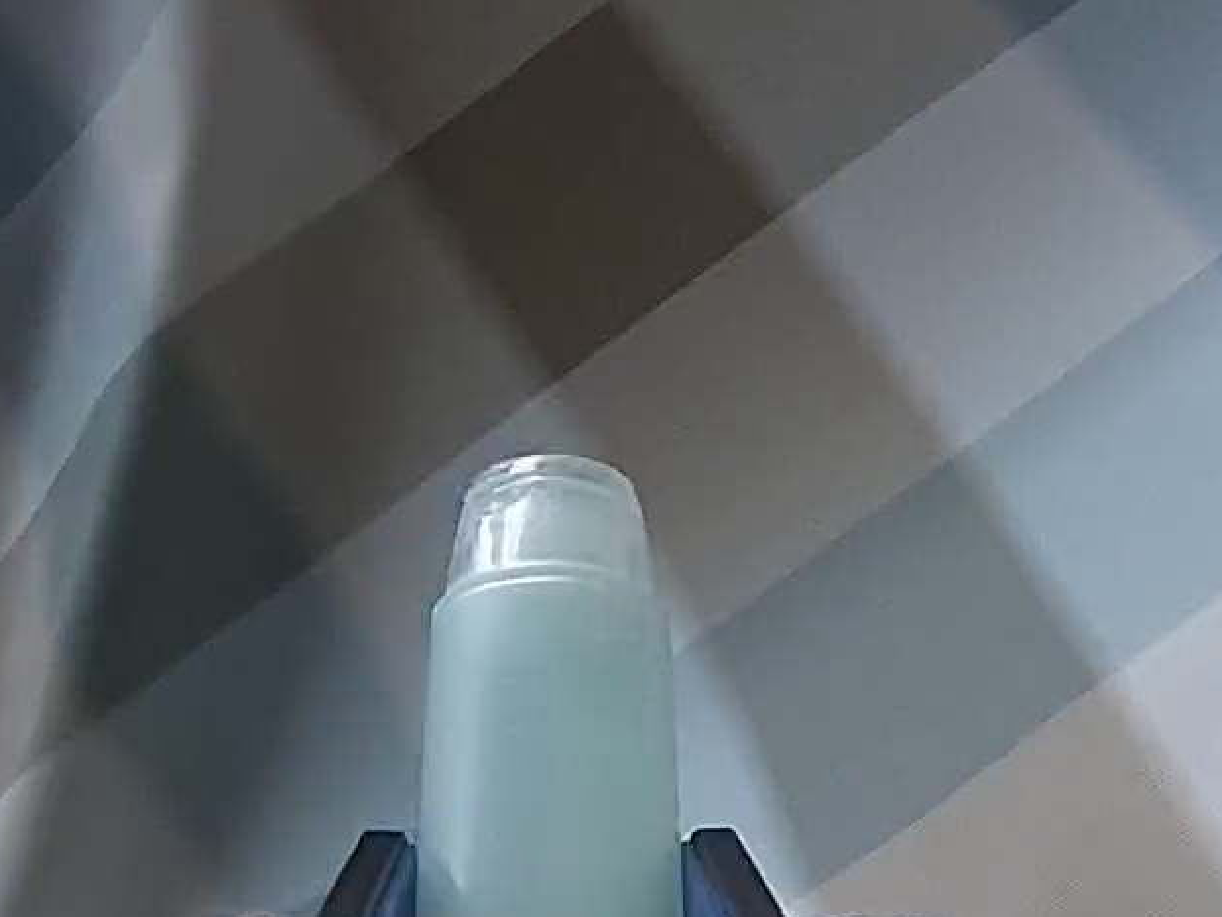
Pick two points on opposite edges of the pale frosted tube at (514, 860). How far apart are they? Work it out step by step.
Physical size ≈ 2.4 cm
Endpoints: (421, 862), (675, 859)
Apparent size = √((675 - 421)² + (862 - 859)²) = 254 px
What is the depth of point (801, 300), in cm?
28.2
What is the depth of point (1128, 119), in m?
0.261
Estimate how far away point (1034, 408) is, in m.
0.257
